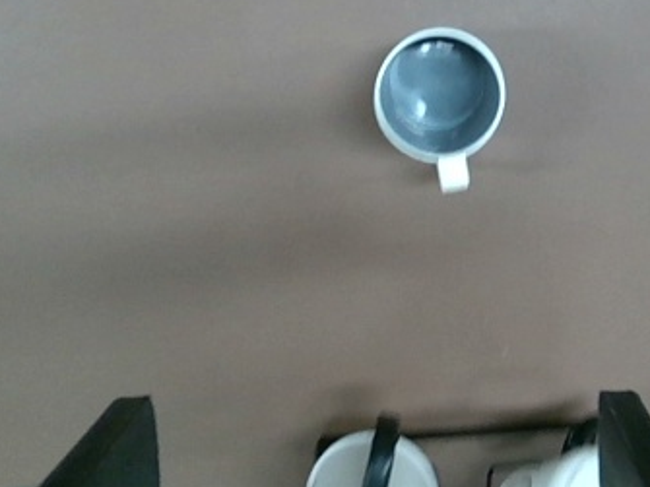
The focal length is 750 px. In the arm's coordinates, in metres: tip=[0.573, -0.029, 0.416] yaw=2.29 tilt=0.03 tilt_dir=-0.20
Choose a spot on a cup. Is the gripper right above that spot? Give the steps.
Cup: at (437, 99)
Going straight down, the gripper lands at: (419, 154)
Error right in the image ≈ 0.012 m
Error up in the image ≈ 0.032 m
Image right, in the arm's axes = (cos(yaw), sin(yaw)) = (cos(2.29), sin(2.29)) = (-0.659, 0.752)
Image up, in the arm's axes = (-sin(yaw), cos(yaw)) = (-0.752, -0.659)
Move = error right × image right + error up × image up = 0.012 × (-0.659, 0.752) + 0.032 × (-0.752, -0.659) = (-0.032, -0.012) m
Goal = tip + move = (0.573, -0.029) + (-0.032, -0.012) = (0.541, -0.041) m
Distance to move = √((-0.032)² + (-0.012)²) = 0.034 m
Lined up (within 0.02 m)? 0.034 ≥ 0.02, so no
